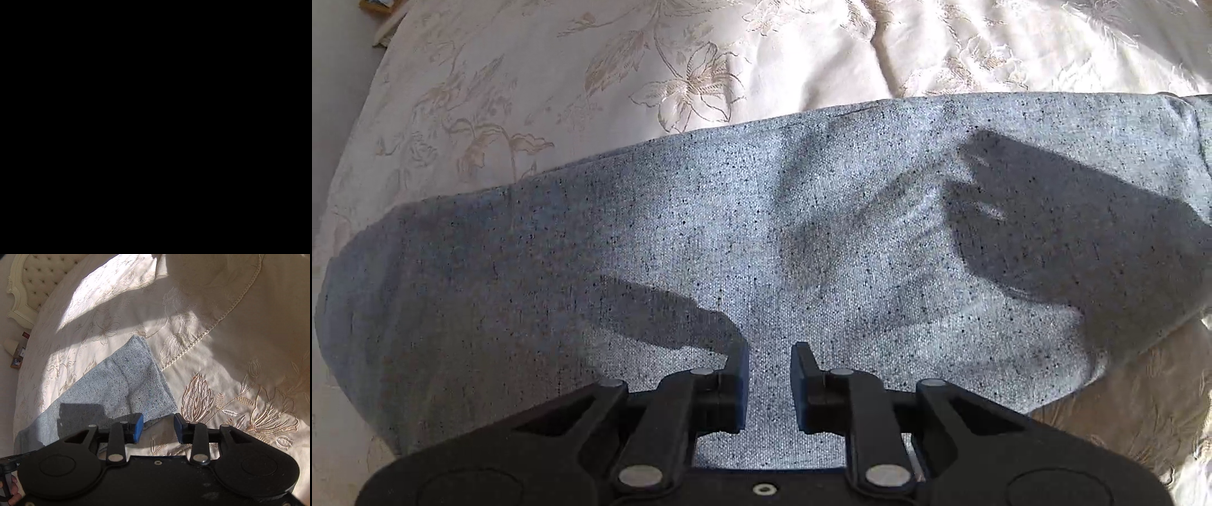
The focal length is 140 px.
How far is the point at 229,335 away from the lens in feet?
0.50

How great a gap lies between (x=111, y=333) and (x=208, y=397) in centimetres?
22.4

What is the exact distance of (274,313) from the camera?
4.28 inches

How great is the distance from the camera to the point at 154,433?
0.17m

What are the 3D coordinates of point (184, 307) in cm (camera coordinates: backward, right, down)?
(-20.5, 4.0, -11.7)

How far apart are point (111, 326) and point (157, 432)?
23.2 cm

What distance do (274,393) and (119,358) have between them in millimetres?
218

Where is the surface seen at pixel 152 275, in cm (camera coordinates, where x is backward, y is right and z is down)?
(-27.5, -1.6, -24.8)

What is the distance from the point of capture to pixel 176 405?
16.3cm

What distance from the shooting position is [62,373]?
1.053 ft

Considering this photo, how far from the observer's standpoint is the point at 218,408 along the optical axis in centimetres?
13.9

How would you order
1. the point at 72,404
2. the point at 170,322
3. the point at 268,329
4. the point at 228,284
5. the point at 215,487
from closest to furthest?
1. the point at 215,487
2. the point at 268,329
3. the point at 228,284
4. the point at 170,322
5. the point at 72,404

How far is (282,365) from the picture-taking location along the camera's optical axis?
10.7cm

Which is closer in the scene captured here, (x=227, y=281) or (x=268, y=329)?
(x=268, y=329)

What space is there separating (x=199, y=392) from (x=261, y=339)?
93mm

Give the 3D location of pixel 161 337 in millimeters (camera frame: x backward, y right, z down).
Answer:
(-208, 4, -64)

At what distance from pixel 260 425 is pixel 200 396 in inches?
2.80

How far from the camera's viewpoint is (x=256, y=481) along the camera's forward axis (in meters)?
0.04

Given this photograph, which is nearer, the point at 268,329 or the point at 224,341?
the point at 268,329

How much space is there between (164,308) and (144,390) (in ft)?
0.47

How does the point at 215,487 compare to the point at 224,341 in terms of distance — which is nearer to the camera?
the point at 215,487

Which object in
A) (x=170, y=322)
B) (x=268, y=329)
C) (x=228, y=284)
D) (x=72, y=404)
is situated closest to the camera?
(x=268, y=329)

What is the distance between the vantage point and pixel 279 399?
0.339ft
